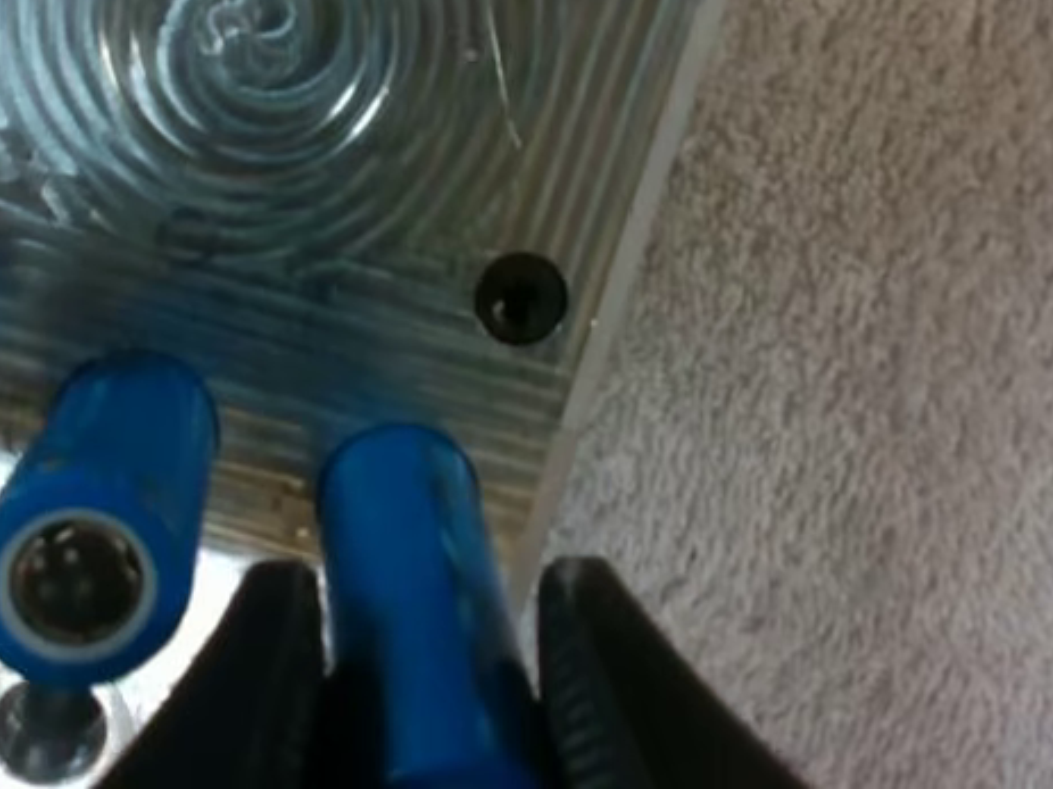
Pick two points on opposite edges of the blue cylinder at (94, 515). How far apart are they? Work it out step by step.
Real size ≈ 1.8 cm
Edges: (16, 469), (192, 573)
Size in pixels = √((192 − 16)² + (573 − 469)²) = 204 px
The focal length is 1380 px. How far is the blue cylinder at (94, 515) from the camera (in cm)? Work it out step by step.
Depth = focal length × real size ÷ size in pixels = 1380 × 1.8 ÷ 204 = 12.2 cm
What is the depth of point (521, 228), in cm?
15.2
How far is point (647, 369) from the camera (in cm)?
21.4
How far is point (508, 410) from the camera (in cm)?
15.5
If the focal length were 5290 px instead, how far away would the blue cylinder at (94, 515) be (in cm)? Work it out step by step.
Depth = focal length × real size ÷ size in pixels = 5290 × 1.8 ÷ 204 = 46.7 cm
